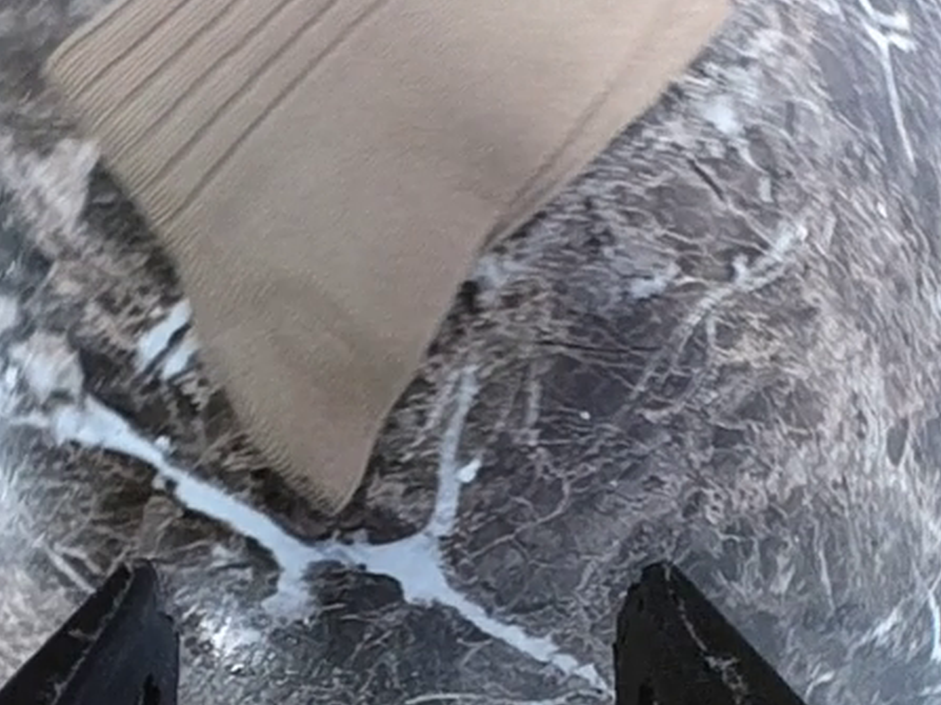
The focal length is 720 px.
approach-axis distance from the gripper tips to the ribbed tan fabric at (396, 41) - 0.10 metres.
